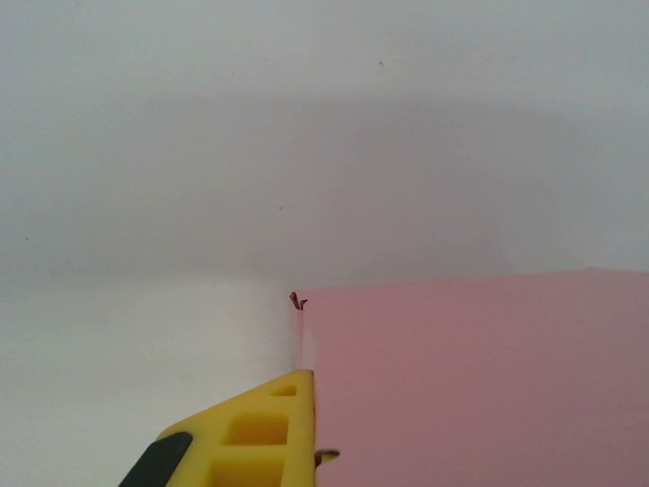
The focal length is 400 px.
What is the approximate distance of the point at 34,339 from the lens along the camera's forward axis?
201mm

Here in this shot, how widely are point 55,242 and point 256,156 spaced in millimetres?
121

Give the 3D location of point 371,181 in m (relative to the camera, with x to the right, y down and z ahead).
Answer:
(0.032, -0.039, 0.250)

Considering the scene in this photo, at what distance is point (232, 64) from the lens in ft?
0.845

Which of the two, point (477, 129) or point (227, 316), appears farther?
point (477, 129)

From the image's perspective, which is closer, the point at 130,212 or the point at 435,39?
the point at 130,212

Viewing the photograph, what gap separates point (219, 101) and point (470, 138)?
0.167 metres

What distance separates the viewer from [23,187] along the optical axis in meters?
0.219

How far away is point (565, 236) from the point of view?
260 millimetres

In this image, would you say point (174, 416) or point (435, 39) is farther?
point (435, 39)

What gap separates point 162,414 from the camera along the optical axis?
201mm

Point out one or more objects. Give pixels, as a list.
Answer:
- pink card wall [478,386]

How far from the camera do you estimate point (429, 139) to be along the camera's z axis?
10.40 inches

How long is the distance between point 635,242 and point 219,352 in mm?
278

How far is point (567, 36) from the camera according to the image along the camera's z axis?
0.305 metres

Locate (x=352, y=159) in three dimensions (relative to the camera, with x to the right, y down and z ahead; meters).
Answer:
(0.020, -0.053, 0.252)

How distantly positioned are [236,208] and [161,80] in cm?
9.7

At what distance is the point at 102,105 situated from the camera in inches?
9.37
